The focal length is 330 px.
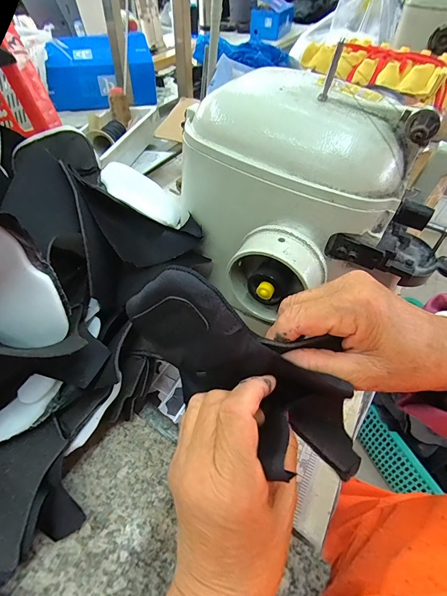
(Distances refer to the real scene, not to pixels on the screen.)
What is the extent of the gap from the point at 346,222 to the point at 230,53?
3.003 ft

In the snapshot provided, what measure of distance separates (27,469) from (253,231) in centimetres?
27.2

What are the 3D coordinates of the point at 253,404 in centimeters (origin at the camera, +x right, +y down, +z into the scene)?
(1.6, 5.6, 17.7)

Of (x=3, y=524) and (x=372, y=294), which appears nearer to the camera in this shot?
(x=372, y=294)

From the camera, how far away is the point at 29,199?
0.936ft

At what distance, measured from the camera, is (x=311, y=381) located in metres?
0.20

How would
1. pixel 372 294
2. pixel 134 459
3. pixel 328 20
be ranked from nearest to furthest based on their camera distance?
1. pixel 372 294
2. pixel 134 459
3. pixel 328 20

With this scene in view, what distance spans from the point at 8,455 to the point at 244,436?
0.23 metres

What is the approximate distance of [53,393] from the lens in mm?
290

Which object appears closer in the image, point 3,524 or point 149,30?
point 3,524

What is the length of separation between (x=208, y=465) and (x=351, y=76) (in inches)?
29.26

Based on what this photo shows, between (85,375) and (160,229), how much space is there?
0.16m

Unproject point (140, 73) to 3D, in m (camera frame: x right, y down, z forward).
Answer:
(-0.213, -0.575, 0.859)

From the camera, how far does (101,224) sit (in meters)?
0.31

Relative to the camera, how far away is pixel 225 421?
172 mm

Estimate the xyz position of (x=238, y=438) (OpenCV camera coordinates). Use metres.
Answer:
(0.008, 0.070, 0.167)

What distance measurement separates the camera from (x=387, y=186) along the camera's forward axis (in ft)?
0.94

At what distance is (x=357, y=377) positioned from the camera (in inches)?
7.82

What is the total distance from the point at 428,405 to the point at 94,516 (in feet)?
0.92

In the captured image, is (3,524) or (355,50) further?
(355,50)

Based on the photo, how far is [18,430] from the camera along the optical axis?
27.9cm

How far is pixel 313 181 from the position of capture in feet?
0.94

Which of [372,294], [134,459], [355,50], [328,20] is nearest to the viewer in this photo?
[372,294]
